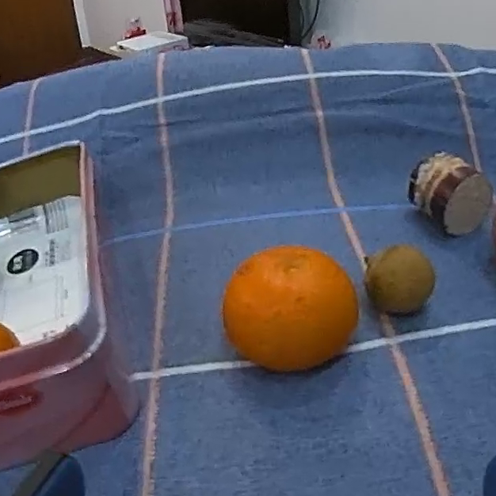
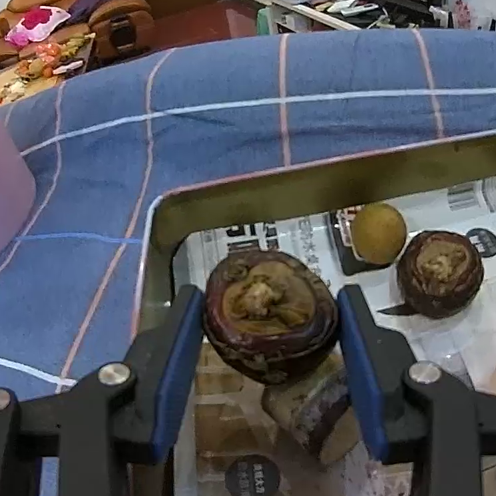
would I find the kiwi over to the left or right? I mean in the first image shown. right
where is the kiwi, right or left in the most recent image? right
